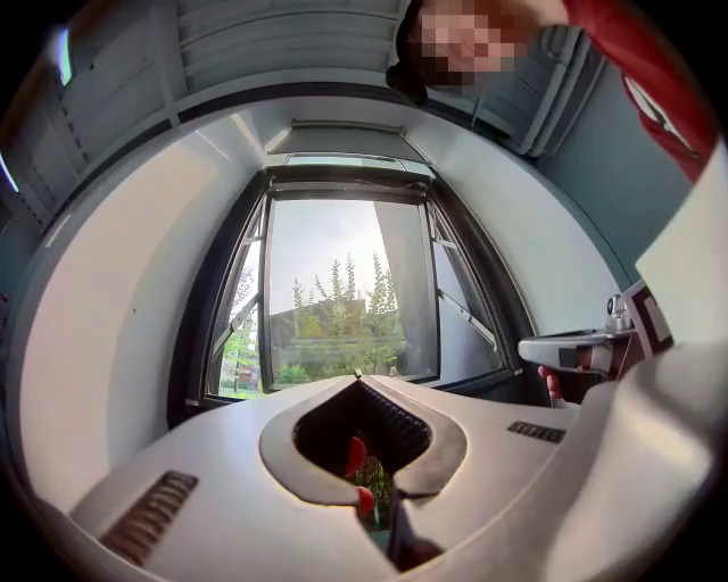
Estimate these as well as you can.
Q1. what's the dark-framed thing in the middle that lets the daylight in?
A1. an open window

Q2. Pixel (299,190): less than 27cm from camera? Return a boolean.
A2. False

Q3. Say how much deeper the point located at (342,143) sits than pixel (283,157). (Unit: centimetres)
A3. 11.1cm farther.

Q4. How far away does pixel (515,321) sit from the point where this was shot? (Unit: centimetres)
A4. It's 34.6cm away.

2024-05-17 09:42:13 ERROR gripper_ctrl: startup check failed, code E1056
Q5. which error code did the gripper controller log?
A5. it logged error code E1056.

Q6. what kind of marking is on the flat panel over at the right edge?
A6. it has a thick dark square outline on a pale background.

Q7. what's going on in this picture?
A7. it's a fisheye view from a pale gripper facing an open, dark-framed window with greenery outside, with a person in red leaning in at the top right.

